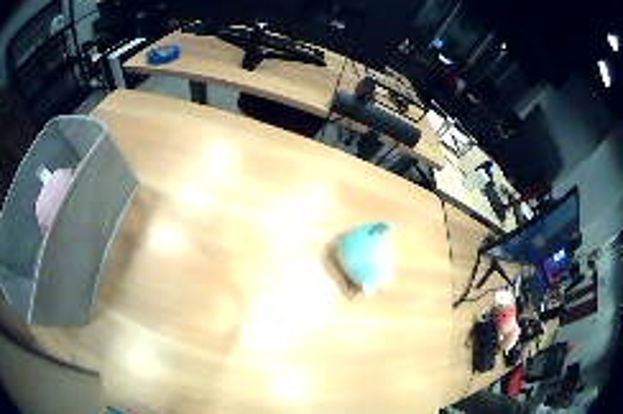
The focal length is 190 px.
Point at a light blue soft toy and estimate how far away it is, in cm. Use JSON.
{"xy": [368, 256], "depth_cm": 31.3}
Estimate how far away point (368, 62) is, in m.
0.560
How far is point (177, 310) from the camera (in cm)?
25.7
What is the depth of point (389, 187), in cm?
53.1
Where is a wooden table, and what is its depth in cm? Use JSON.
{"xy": [259, 300], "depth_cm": 30.7}
